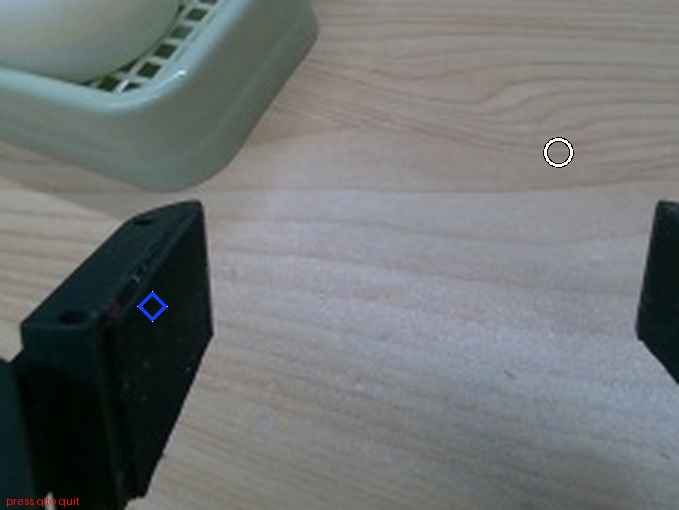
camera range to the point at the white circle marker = 167 mm.
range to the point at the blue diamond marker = 79 mm.
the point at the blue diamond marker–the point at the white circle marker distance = 124 mm.
